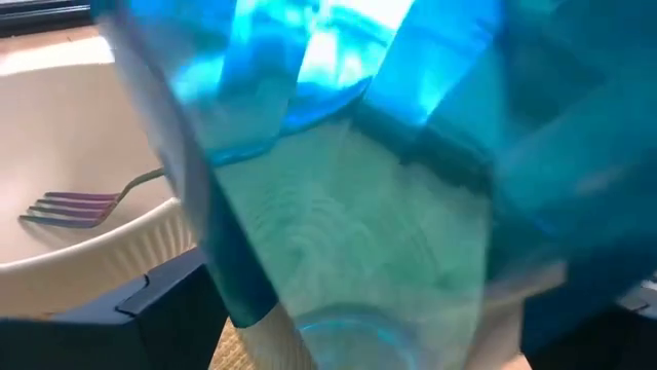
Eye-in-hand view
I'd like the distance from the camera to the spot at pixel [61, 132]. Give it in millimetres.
I'd estimate 200 millimetres.
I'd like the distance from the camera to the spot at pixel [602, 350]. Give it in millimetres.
I'd estimate 64 millimetres.
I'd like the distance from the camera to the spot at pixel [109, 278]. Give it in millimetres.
I'd estimate 123 millimetres.
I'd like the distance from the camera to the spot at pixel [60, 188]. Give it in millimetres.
I'd estimate 201 millimetres.
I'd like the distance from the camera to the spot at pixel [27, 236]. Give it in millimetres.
I'd estimate 184 millimetres.
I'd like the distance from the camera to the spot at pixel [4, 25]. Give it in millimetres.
I'd estimate 324 millimetres.
